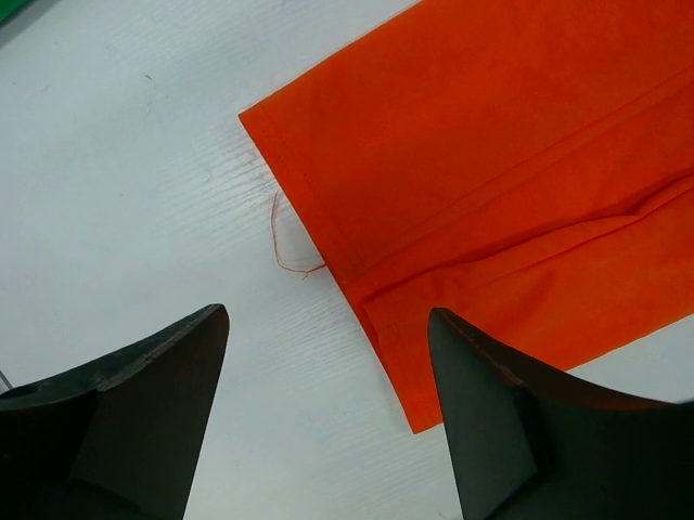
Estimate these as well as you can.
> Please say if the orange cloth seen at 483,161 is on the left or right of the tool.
The orange cloth seen at 483,161? right.
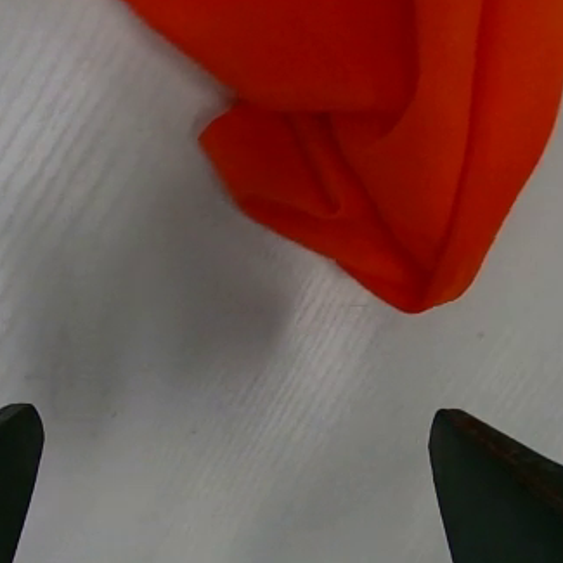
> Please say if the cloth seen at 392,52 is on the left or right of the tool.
The cloth seen at 392,52? right.
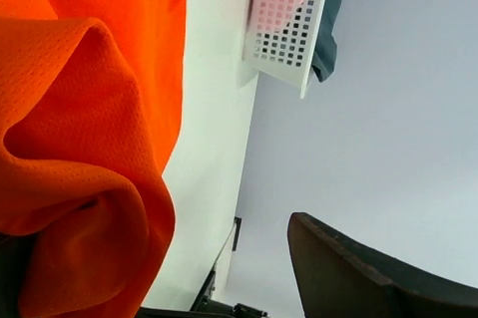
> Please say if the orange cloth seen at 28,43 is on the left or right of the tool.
The orange cloth seen at 28,43? left.
